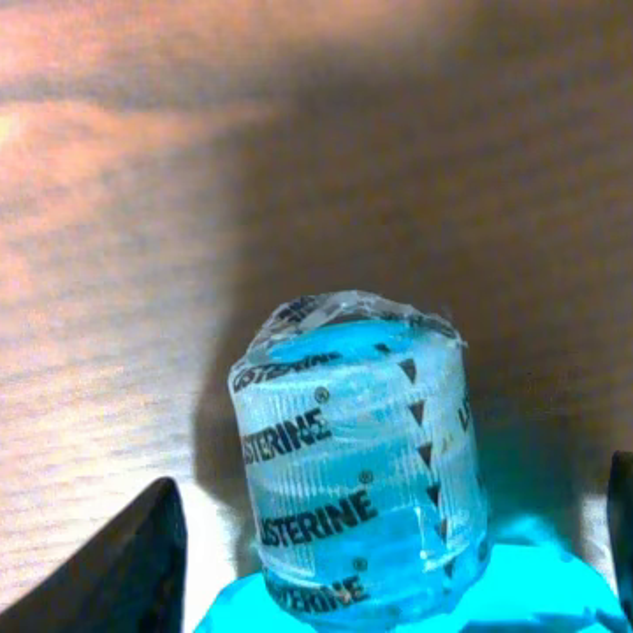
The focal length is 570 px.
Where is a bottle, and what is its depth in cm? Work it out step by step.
Location: (394, 563)
Endpoints: (247, 478), (475, 445)
Apparent span = √((475 − 247)² + (478 − 445)²) = 230 px
Actual span ≈ 3.2 cm
Depth = focal length × actual span ÷ apparent span = 570 × 3.2 ÷ 230 = 7.9 cm
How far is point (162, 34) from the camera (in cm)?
9.2
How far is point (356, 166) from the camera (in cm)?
9.4
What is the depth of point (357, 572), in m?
0.073
